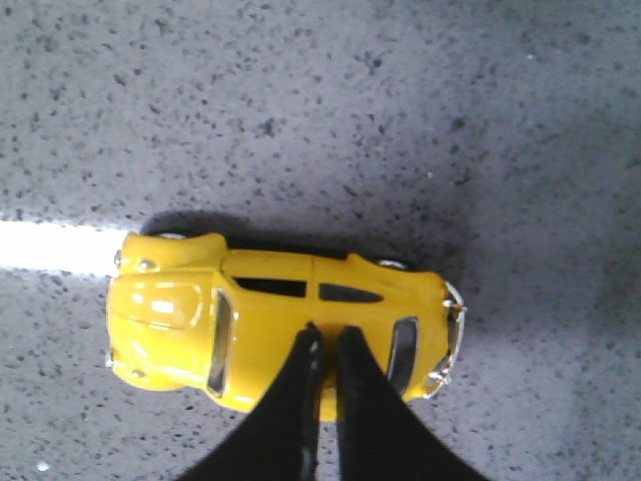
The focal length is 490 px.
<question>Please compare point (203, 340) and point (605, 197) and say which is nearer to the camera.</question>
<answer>Of point (203, 340) and point (605, 197), the one in front from the camera's view is point (203, 340).</answer>
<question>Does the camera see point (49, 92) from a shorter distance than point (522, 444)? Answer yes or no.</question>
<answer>yes</answer>
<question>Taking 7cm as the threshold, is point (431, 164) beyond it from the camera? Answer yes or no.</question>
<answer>yes</answer>
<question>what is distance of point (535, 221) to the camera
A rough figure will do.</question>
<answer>In this image, the depth of point (535, 221) is roughly 16cm.</answer>
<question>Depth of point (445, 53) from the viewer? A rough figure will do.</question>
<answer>Looking through the camera, point (445, 53) is about 15cm away.</answer>
